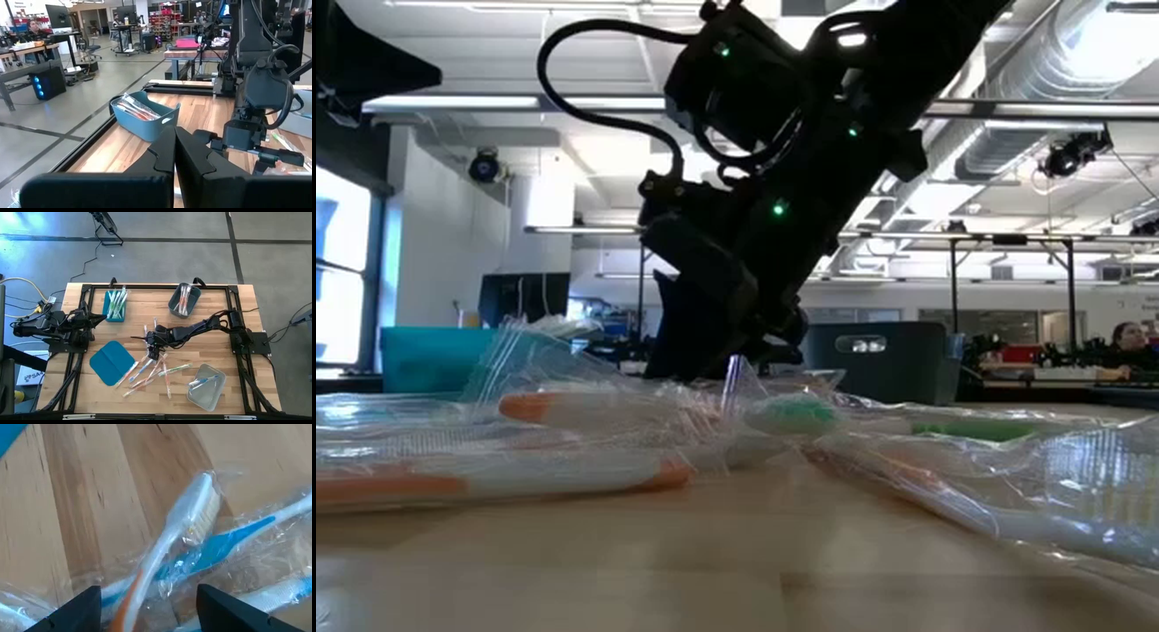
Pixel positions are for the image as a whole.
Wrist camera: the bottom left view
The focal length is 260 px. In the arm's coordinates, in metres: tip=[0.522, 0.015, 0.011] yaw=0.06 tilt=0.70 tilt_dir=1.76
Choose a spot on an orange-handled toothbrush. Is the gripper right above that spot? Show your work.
Orange-handled toothbrush: at (167, 546)
Where the gripper would land: (153, 593)
Offset right in the image ≈ 0.006 m
Offset up in the image ≈ 0.018 m
Image right, in the arm's axes = (cos(yaw), sin(yaw)) = (cos(0.06), sin(0.06)) = (0.998, 0.060)
Image up, in the arm's axes = (-sin(yaw), cos(yaw)) = (-0.060, 0.998)
Move = offset right × image right + offset up × image up = 0.006 × (0.998, 0.060) + 0.018 × (-0.060, 0.998) = (0.005, 0.018) m
Goal = tip + move = (0.522, 0.015) + (0.005, 0.018) = (0.527, 0.033) m
Length of the move = √(0.005² + 0.018²) = 0.019 m
Lined up (within 0.02 m)? 0.019 < 0.02, so yes
